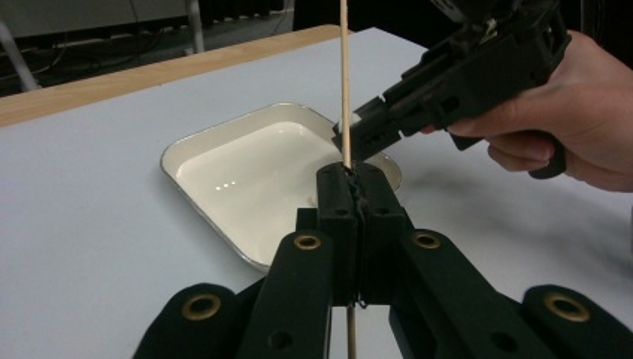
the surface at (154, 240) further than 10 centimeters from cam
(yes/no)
yes

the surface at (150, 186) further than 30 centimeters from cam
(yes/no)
no

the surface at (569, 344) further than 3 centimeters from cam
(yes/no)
yes

